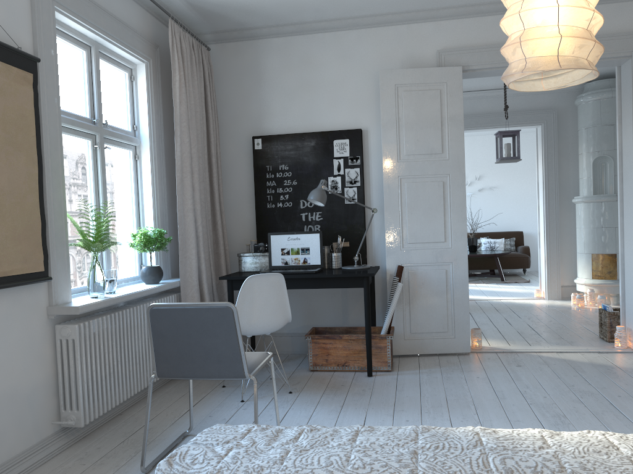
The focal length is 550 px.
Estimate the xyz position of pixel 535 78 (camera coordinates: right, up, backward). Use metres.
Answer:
(0.84, 0.65, -2.11)

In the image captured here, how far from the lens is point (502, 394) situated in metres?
3.46

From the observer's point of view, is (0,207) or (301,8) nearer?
(0,207)

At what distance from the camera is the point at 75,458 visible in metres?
2.73

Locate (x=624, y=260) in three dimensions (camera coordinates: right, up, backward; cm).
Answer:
(255, -11, -453)

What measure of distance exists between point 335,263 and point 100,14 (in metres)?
2.40

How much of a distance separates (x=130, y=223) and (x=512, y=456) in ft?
11.0

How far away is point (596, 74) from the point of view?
1.90 m

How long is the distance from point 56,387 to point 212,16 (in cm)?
303

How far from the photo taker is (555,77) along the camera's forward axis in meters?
2.09

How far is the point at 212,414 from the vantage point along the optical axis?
3.31 m

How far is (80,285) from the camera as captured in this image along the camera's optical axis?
3339mm

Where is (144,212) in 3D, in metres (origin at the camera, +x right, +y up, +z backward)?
(-1.27, 0.26, -4.05)

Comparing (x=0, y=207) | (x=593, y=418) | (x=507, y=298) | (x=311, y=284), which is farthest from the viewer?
(x=507, y=298)

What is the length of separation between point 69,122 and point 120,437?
1.82 m

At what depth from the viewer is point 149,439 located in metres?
2.95

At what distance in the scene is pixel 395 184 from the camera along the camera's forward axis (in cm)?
445

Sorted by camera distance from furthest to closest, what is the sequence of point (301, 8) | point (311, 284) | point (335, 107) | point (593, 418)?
1. point (335, 107)
2. point (301, 8)
3. point (311, 284)
4. point (593, 418)

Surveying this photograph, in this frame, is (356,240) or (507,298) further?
(507,298)

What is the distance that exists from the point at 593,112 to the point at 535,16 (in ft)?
18.3

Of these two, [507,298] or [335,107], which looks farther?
[507,298]

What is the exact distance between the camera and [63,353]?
9.40 ft

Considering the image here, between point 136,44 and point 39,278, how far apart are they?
1920mm
